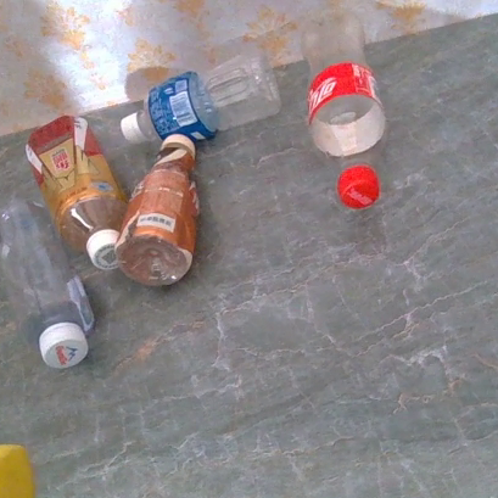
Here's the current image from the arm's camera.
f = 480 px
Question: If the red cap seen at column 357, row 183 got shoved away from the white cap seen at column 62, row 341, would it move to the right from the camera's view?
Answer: Yes.

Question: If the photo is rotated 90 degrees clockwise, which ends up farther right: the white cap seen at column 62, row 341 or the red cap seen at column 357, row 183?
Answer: The red cap.

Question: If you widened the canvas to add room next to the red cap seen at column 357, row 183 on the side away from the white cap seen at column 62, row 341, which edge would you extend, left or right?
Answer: Right.

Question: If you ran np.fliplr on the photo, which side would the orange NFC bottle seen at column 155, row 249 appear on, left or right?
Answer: Right.

